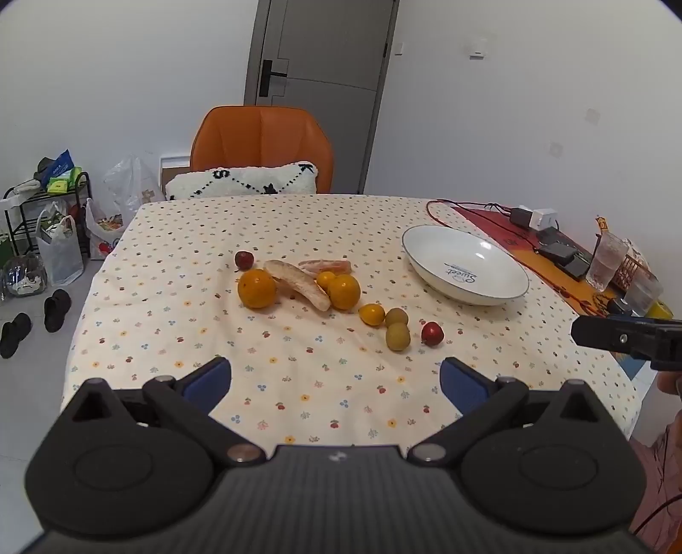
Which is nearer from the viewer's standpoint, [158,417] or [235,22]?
[158,417]

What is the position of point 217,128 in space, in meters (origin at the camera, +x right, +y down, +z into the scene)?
(-0.381, -0.499, 0.876)

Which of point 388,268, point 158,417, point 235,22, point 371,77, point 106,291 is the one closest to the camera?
point 158,417

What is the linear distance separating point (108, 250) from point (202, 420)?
200.1cm

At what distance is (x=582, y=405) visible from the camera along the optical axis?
0.220 feet

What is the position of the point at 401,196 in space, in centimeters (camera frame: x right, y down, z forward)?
(38.9, -53.1, 183.3)

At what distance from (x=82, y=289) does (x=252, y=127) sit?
130.6cm

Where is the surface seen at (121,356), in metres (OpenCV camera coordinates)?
(-0.207, 0.070, 0.249)

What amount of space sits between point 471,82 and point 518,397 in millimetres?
1560

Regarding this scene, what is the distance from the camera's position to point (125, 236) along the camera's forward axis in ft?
1.394

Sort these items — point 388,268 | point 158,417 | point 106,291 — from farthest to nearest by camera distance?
1. point 388,268
2. point 106,291
3. point 158,417

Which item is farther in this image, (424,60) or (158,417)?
(424,60)

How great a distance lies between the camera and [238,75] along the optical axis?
1.517 meters

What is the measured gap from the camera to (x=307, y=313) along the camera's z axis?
0.351 m

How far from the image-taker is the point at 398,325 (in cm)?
32.1

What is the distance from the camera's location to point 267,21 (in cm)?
135.5

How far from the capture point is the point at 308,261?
1.357 ft

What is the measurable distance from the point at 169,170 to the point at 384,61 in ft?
5.135

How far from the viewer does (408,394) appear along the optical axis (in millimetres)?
267

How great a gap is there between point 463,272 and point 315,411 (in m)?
0.343

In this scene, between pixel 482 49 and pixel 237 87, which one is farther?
pixel 237 87

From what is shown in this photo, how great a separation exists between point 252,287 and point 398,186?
1.694 meters

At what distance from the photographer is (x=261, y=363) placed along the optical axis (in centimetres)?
28.1
